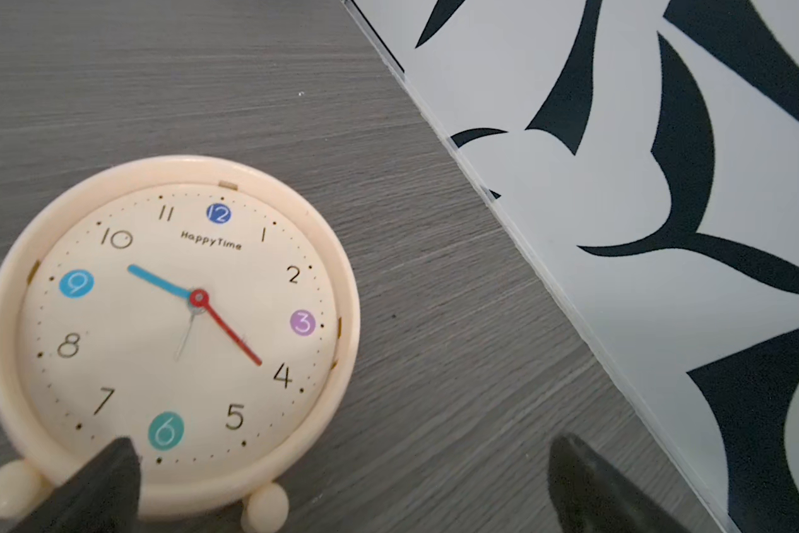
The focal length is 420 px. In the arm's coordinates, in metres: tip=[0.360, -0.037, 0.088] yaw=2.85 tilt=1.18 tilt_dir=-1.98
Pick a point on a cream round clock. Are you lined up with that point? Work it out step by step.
Cream round clock: at (174, 328)
Where the gripper would land if lowered vertically: (286, 502)
Error right in the picture ≈ -0.048 m
Error up in the picture ≈ 0.041 m
Picture right, in the arm's axes = (cos(yaw), sin(yaw)) = (cos(2.85), sin(2.85)) = (-0.958, 0.287)
Picture up, in the arm's axes = (-sin(yaw), cos(yaw)) = (-0.287, -0.958)
Move = error right × picture right + error up × picture up = -0.048 × (-0.958, 0.287) + 0.041 × (-0.287, -0.958) = (0.034, -0.053) m
Target = tip + move = (0.360, -0.037) + (0.034, -0.053) = (0.394, -0.090) m
Distance to move = √(0.034² + (-0.053)²) = 0.063 m
Lined up (within 0.02 m)? 0.063 ≥ 0.02, so no
